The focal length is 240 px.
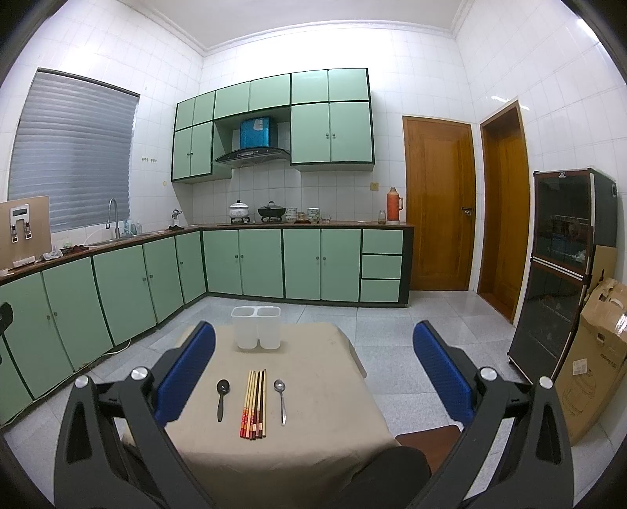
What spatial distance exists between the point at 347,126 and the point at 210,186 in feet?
6.302

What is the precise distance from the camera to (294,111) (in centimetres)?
207.0

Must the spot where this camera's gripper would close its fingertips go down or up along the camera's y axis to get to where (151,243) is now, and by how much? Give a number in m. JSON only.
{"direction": "up", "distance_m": 0.144}

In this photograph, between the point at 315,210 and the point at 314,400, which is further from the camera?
the point at 315,210

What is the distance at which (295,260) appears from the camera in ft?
7.498

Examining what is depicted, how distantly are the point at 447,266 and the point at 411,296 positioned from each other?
609mm

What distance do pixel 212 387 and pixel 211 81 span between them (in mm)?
3733

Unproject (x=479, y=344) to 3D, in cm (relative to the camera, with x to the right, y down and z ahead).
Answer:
(124.7, 66.4, 141.5)

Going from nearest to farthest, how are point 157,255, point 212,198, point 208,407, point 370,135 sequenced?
point 208,407 → point 157,255 → point 370,135 → point 212,198

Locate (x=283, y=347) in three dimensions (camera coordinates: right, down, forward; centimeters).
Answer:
(-10.4, 30.0, 74.7)

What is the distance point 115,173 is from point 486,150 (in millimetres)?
3926

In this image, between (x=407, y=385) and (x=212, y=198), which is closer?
(x=407, y=385)

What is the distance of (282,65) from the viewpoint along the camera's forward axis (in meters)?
2.360

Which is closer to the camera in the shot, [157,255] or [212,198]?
[157,255]

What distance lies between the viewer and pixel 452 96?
2.071 m

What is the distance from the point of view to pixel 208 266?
2.490 metres

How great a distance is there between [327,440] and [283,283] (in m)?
2.004

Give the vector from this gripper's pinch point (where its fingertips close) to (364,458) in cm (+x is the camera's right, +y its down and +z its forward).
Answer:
(9.8, 36.8, 21.7)

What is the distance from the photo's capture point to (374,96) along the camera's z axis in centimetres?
227.7

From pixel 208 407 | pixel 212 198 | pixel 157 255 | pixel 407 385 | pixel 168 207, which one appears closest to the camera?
pixel 208 407

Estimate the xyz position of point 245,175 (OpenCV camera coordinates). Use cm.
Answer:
(-85.1, -100.1, 276.3)

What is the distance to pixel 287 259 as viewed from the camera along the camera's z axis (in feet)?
7.549

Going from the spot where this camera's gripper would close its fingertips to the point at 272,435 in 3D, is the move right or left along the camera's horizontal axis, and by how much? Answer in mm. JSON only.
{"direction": "left", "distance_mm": 88}

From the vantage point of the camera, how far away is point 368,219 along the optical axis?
2601 millimetres

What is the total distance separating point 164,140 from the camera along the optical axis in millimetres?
2250

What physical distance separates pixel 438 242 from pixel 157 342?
2953mm

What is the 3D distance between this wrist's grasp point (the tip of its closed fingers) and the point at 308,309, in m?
2.181
